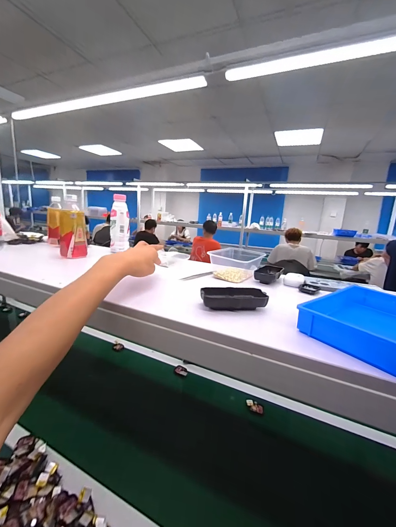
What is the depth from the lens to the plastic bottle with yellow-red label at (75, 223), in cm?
67.7
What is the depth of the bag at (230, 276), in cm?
59.8
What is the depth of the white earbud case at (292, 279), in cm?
54.6
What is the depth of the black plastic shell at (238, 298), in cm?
39.9
